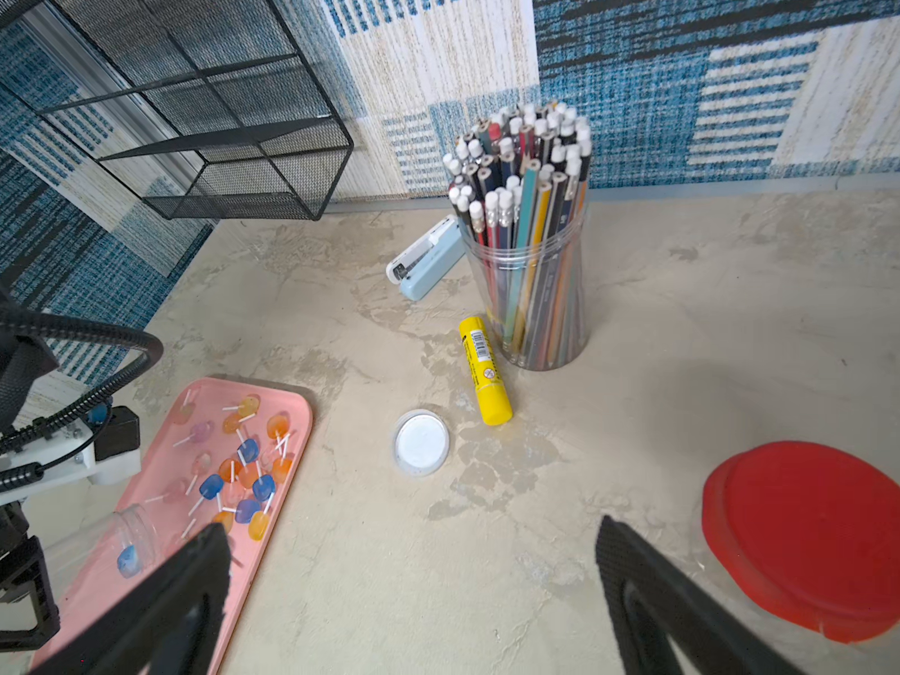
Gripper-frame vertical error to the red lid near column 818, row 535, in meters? Down: 0.054 m.
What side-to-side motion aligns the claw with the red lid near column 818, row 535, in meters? Right: 0.169 m.
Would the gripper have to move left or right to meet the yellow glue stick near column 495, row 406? Right.
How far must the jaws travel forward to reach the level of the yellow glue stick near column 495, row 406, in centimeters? About 20.1 cm.
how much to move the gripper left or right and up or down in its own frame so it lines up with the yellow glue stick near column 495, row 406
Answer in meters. Right: 0.066 m and down: 0.107 m.
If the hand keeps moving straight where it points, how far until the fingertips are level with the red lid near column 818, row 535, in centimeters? About 4.6 cm.
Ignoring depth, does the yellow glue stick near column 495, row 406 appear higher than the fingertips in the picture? Yes.
